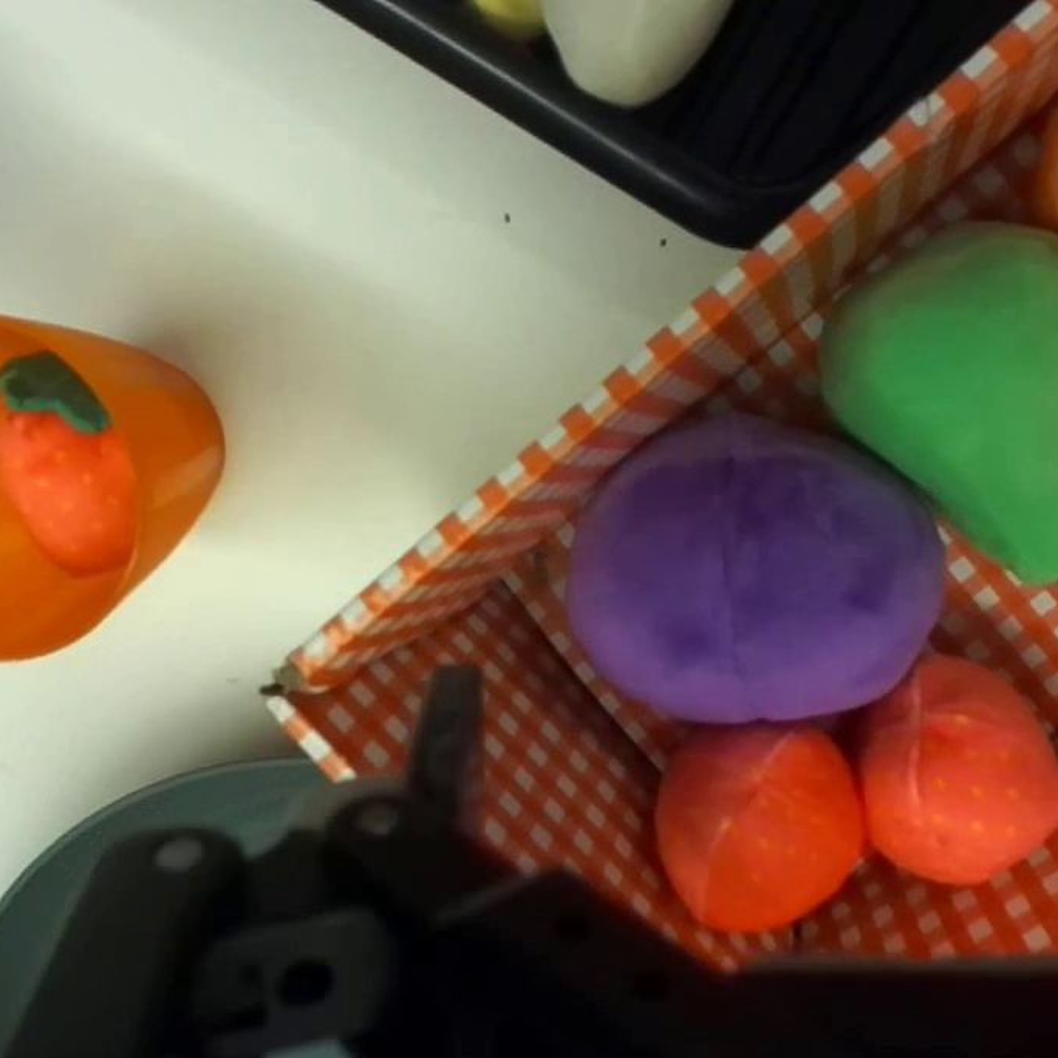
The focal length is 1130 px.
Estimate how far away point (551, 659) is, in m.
0.311
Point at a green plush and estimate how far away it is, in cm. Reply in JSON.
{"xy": [969, 342], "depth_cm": 22.8}
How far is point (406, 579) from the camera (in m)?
0.221
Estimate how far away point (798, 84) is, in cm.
28.5
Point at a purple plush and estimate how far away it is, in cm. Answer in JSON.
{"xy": [755, 574], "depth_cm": 24.4}
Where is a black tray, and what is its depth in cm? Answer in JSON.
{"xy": [817, 67], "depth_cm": 28.2}
